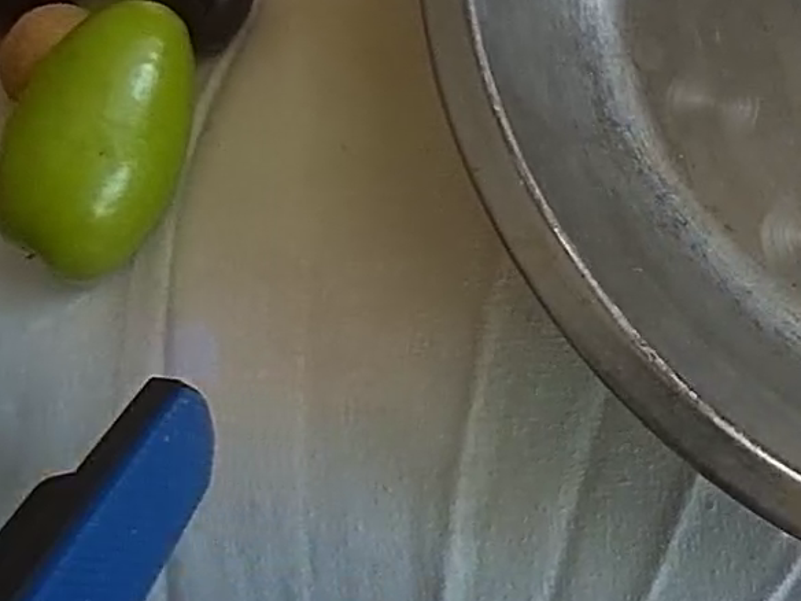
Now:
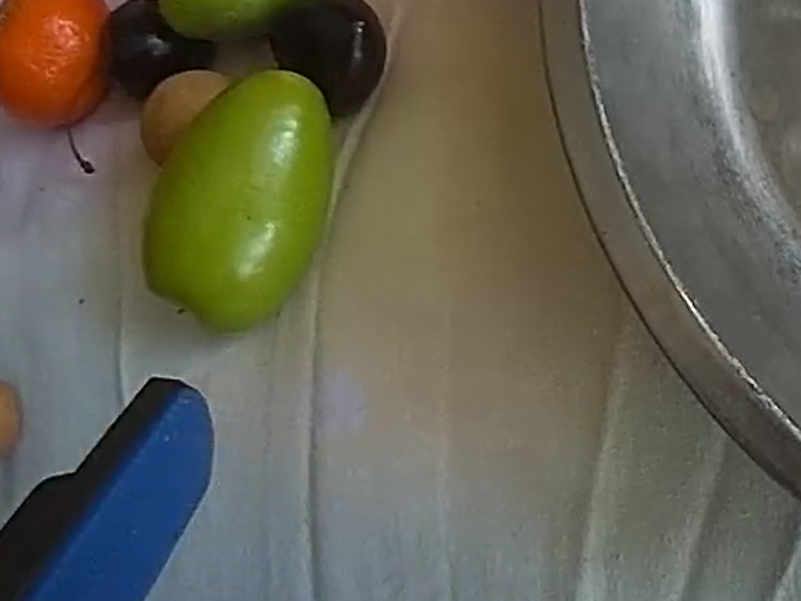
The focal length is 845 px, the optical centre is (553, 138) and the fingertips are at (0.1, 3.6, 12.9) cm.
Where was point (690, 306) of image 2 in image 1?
[575, 259]
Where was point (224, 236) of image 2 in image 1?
[78, 174]
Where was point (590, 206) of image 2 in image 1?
[466, 151]
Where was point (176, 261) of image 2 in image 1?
[26, 201]
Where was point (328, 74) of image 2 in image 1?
[193, 6]
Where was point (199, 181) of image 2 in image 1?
[54, 116]
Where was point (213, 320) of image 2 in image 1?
[62, 265]
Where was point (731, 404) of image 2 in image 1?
[617, 359]
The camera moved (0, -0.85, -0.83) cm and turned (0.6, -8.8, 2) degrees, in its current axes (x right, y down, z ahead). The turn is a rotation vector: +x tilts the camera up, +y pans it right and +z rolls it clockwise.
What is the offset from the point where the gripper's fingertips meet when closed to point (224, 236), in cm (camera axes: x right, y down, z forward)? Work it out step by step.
Match in image 1: (78, 174)
Lens distortion: significant, but it mostly cancels in the depth
With the camera's turn undone = (78, 174) rotated by (-0.6, 8.8, -2) degrees = (238, 193)
Disparity in y = 193 - 236 = -43 px
Pixels from centre = 193 - 138 = 55 px
Depth = (focal length * move down - pixels from centre * move ahead) / disparity = (845 * (-0.85) - 55 * (-0.83)) / (-43) = (-718.25 - (-45.65)) / (-43) = -672.6 / (-43) = 15.6 cm
Right of the camera ~ -6.4 cm
Down from the camera ~ 1.9 cm
Offset = (right, down, depth) - fingertips = (-6.4, 1.9, 15.6) - (0.1, 3.6, 12.9) = (-6.5, -1.7, 2.7) cm
If I closed now, would that point be between the fingertips? no
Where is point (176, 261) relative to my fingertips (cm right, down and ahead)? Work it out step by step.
Match in image 1: (26, 201)
Lens distortion: significant, but it mostly cancels in the depth
With the camera's turn undone = (26, 201) rotated by (-0.6, 8.8, -2) degrees = (194, 220)
Disparity in y = 220 - 261 = -41 px
Pixels from centre = 220 - 138 = 82 px
Depth = (focal length * move down - pixels from centre * move ahead) / disparity = (845 * (-0.85) - 82 * (-0.83)) / (-41) = (-718.25 - (-68.06)) / (-41) = -650.19 / (-41) = 15.9 cm
Right of the camera ~ -7.7 cm
Down from the camera ~ 2.5 cm
Offset = (right, down, depth) - fingertips = (-7.7, 2.5, 15.9) - (0.1, 3.6, 12.9) = (-7.8, -1.1, 3.0) cm
If I closed now, would that point be between the fingertips? no
